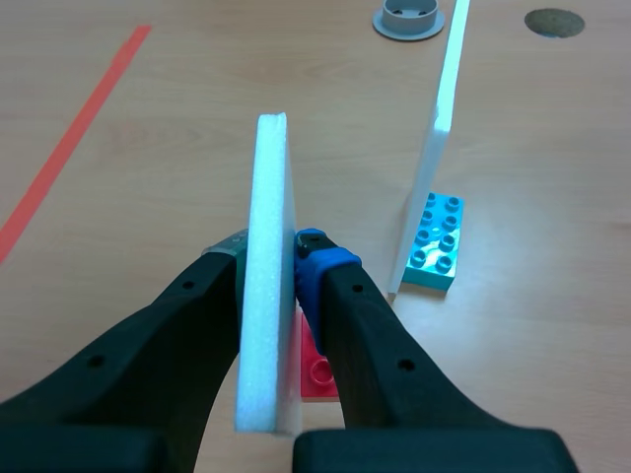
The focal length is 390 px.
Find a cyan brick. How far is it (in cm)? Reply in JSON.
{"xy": [434, 256], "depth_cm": 25.0}
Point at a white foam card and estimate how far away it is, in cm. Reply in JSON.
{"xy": [264, 326], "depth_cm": 8.1}
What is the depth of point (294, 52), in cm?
42.5
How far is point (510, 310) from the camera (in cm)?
24.9
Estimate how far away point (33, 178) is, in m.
0.349
